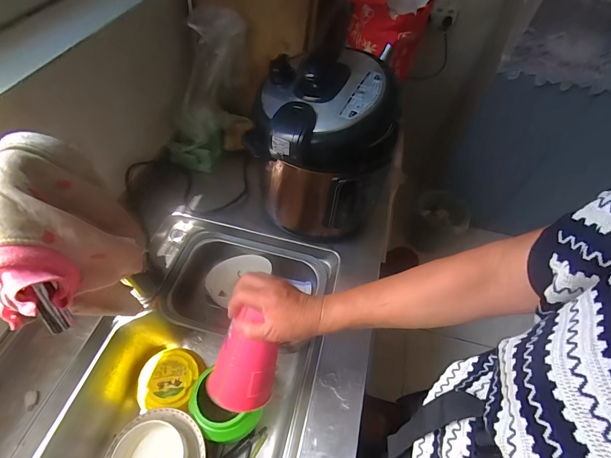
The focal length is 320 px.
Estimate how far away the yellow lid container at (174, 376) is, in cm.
72.2
